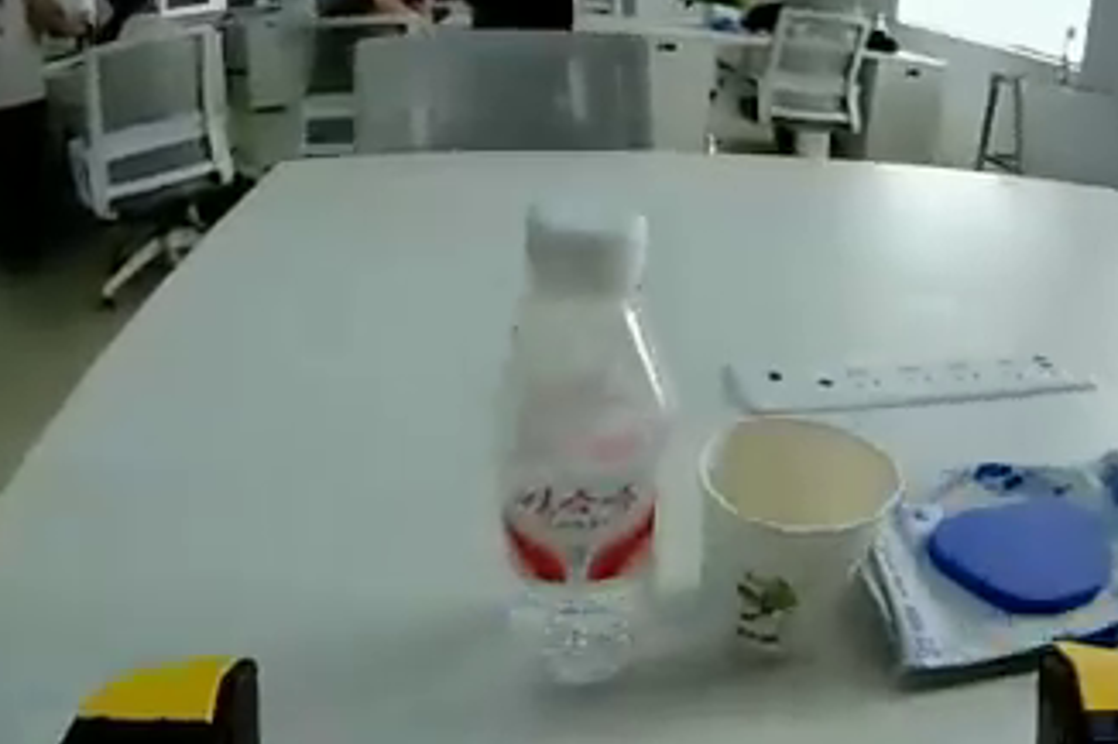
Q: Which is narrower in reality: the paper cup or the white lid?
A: The white lid.
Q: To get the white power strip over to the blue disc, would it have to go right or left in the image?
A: Right.
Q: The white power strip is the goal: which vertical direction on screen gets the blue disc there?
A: Up.
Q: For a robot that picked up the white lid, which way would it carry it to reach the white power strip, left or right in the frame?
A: Right.
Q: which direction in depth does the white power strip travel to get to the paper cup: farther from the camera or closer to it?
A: Closer.
